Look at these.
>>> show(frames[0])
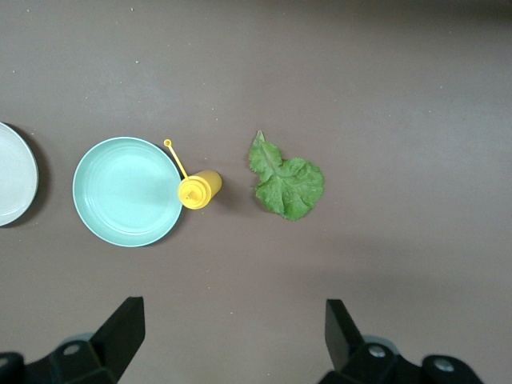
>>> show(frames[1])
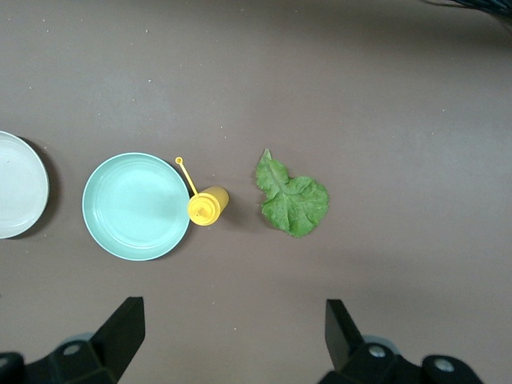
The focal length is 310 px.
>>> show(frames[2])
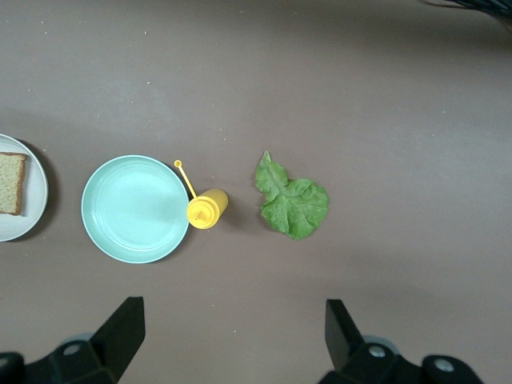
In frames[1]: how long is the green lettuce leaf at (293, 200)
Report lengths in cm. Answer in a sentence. In real life, the green lettuce leaf at (293, 200) is about 14.4 cm long.
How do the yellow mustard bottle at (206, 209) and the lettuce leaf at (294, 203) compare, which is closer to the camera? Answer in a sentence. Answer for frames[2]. Weighing the yellow mustard bottle at (206, 209) against the lettuce leaf at (294, 203) for camera distance, the nearer is the yellow mustard bottle.
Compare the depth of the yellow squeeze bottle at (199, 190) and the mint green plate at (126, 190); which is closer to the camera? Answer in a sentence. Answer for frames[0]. In the depth comparison of the yellow squeeze bottle at (199, 190) and the mint green plate at (126, 190), the closer one is the yellow squeeze bottle.
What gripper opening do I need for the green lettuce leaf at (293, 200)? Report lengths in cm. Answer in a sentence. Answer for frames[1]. The green lettuce leaf at (293, 200) has a width of 9.9 cm.
